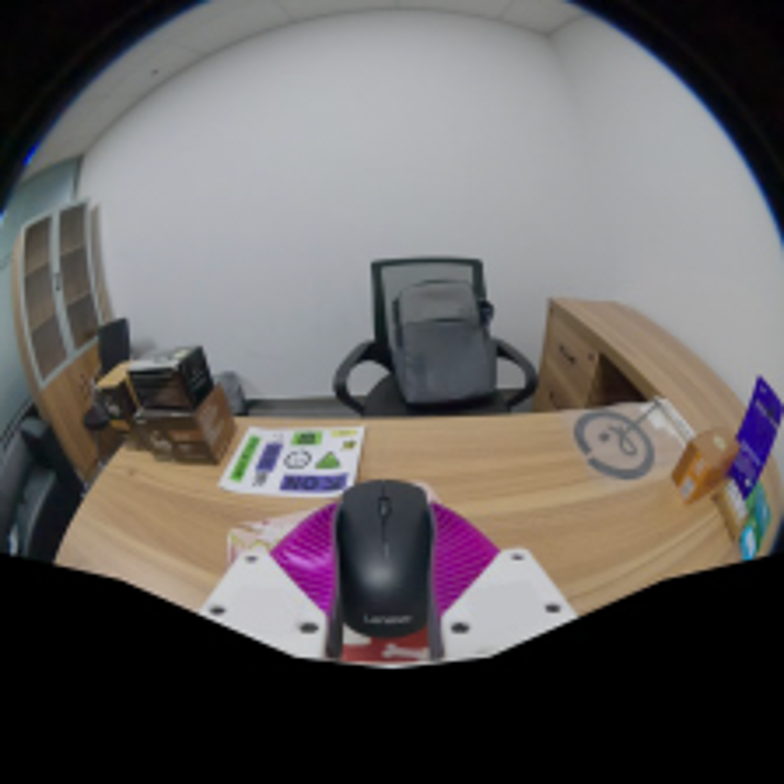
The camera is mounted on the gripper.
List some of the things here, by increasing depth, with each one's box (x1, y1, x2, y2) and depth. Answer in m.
- black box: [130, 346, 214, 410]; 0.333 m
- brown cardboard box: [133, 385, 234, 462]; 0.375 m
- white sticker sheet: [220, 427, 364, 497]; 0.418 m
- black backpack: [392, 280, 497, 406]; 0.966 m
- wooden drawer cabinet: [532, 304, 598, 413]; 0.977 m
- black office chair: [332, 259, 539, 416]; 1.083 m

